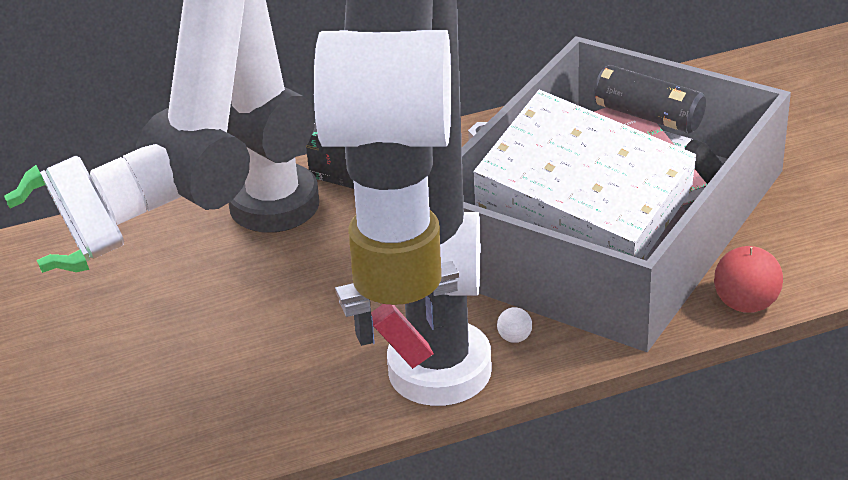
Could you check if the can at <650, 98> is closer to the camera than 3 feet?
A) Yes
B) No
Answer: B) No
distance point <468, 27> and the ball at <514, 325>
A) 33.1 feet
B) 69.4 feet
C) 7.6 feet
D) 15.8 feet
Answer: C) 7.6 feet
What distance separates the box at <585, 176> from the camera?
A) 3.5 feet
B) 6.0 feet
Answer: B) 6.0 feet
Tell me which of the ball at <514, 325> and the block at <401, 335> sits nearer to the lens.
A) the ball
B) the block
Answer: B) the block
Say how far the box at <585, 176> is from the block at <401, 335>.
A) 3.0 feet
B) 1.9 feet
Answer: B) 1.9 feet
